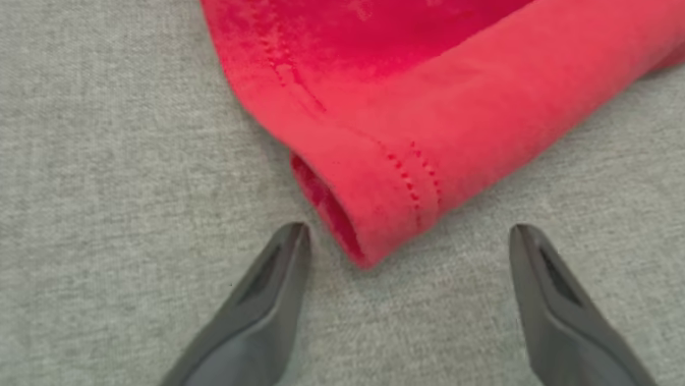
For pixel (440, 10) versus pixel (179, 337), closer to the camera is pixel (179, 337).
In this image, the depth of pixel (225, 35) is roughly 13.1 cm.
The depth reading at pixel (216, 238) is 11.0 cm.
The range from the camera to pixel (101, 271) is 10.5 cm.
